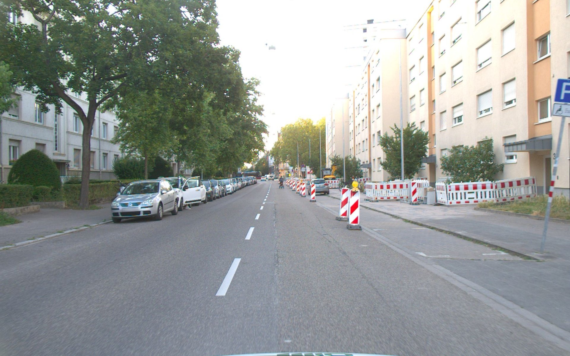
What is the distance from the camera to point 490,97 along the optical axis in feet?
92.0

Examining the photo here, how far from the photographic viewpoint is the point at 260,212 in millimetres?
22048

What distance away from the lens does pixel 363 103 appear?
67244 millimetres

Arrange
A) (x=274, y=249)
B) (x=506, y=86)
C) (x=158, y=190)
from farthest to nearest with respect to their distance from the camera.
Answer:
(x=506, y=86) → (x=158, y=190) → (x=274, y=249)

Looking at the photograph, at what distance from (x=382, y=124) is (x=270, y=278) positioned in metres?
43.9

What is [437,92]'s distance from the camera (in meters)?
38.4

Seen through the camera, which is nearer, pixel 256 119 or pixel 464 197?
pixel 464 197

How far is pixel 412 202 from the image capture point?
85.1ft

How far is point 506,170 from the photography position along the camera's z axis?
84.2 ft

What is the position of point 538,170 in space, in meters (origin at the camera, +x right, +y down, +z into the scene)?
(11.85, -0.23, 22.83)

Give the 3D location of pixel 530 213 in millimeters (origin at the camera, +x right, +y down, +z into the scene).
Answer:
(8275, 1256, 16505)

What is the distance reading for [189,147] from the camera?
47.4m

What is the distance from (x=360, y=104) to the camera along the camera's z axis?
68574 mm

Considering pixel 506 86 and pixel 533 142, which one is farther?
pixel 506 86

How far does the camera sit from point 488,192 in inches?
998

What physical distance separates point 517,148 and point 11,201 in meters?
21.8

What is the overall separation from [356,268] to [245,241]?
13.7 ft

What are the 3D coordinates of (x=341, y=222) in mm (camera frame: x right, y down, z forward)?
(1854, 1625, 17101)

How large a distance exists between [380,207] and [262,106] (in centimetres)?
5258

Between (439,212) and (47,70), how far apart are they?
57.3ft

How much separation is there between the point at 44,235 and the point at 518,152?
21444 millimetres

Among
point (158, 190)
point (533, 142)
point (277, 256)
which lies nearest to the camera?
point (277, 256)

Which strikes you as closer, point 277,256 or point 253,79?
point 277,256
